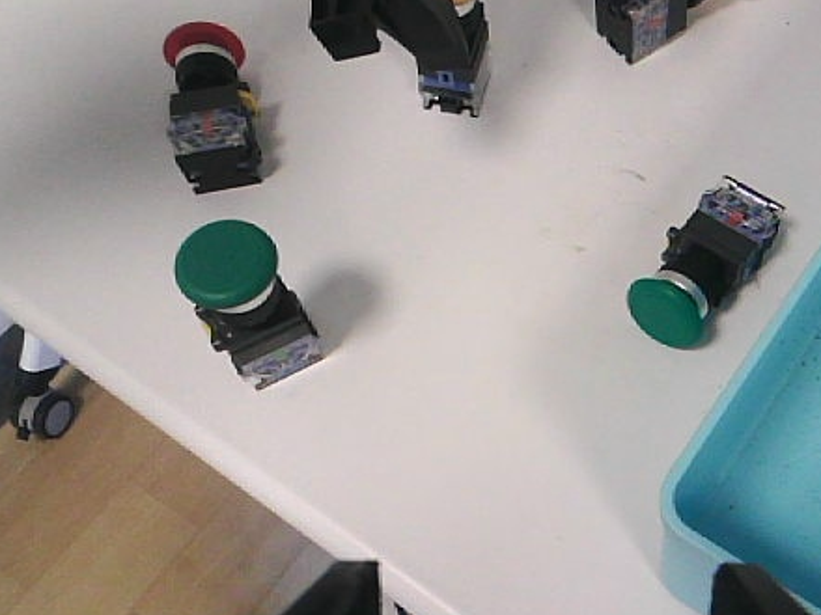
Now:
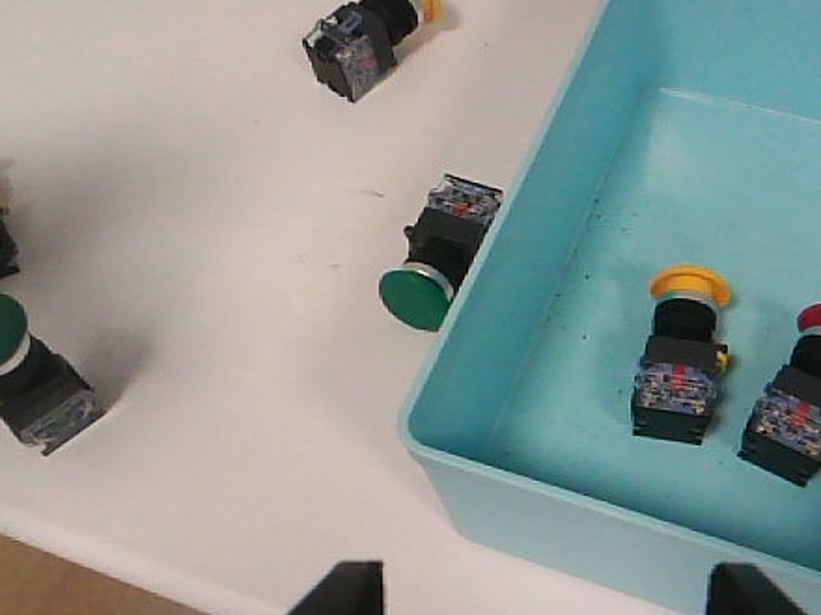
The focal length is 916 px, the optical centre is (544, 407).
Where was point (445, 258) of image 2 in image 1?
[705, 269]
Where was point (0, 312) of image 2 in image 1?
[254, 249]
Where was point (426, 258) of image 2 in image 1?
[685, 267]
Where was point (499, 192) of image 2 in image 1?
[781, 208]
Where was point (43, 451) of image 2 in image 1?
[257, 386]
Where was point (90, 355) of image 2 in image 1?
[318, 294]
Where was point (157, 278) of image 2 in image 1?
[395, 222]
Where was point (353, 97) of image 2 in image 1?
[632, 58]
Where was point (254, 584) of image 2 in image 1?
[440, 583]
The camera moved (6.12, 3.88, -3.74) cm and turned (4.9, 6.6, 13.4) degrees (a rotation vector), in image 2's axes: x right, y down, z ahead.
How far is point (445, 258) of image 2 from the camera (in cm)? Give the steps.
Match in image 1: (705, 269)
Lens distortion: small
With the camera's turn undone = (705, 269) rotated by (-4.9, -6.6, -13.4) degrees = (571, 328)
Disparity in x = 571 - 445 = 126 px
Pixels from centre = 571 - 544 = 27 px
Depth = (focal length * move right - pixels from centre * move ahead) / disparity = (916 * 6.12 - 27 * (-3.74)) / 126 = (5605.92 - (-100.98)) / 126 = 5706.9 / 126 = 45.3 cm
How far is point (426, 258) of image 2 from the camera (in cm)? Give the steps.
Match in image 1: (685, 267)
Lens distortion: small
With the camera's turn undone = (685, 267) rotated by (-4.9, -6.6, -13.4) degrees = (552, 331)
Disparity in x = 552 - 426 = 126 px
Pixels from centre = 552 - 544 = 8 px
Depth = (focal length * move right - pixels from centre * move ahead) / disparity = (916 * 6.12 - 8 * (-3.74)) / 126 = (5605.92 - (-29.92)) / 126 = 5635.84 / 126 = 44.7 cm
